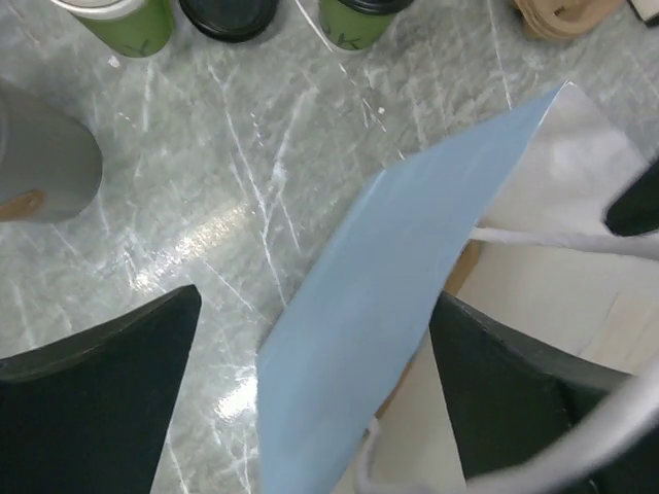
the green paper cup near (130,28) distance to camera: 30.7 cm
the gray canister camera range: 29.2 cm
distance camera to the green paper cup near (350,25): 33.5 cm
